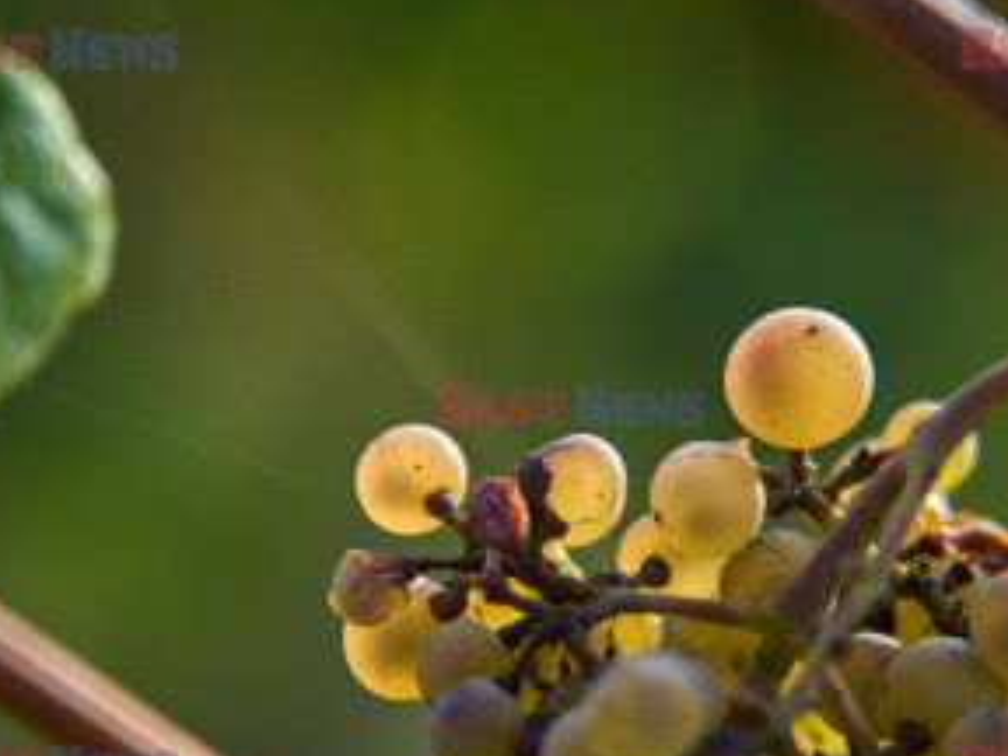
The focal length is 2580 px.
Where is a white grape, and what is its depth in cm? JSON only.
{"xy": [799, 379], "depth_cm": 25.4}
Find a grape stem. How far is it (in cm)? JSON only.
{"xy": [943, 439], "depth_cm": 22.5}
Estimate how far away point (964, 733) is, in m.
0.226
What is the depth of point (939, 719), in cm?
23.1
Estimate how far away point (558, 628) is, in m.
0.226
